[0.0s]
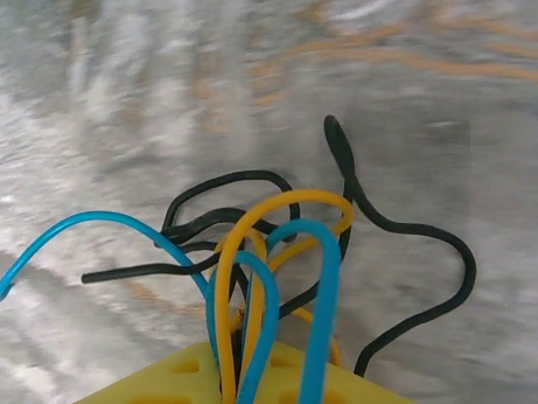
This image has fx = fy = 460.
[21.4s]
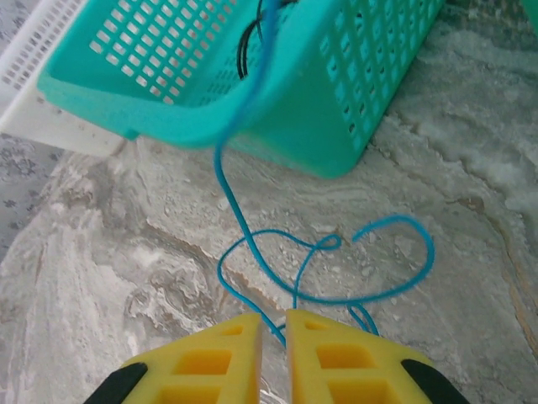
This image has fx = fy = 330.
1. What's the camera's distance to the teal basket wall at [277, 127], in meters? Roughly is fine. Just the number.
0.12
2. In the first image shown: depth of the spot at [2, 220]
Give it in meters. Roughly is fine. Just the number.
0.11
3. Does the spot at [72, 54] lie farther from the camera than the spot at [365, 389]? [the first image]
Yes
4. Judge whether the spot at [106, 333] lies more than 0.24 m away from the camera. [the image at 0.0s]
No
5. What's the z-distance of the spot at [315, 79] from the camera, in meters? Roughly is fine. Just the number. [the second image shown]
0.11
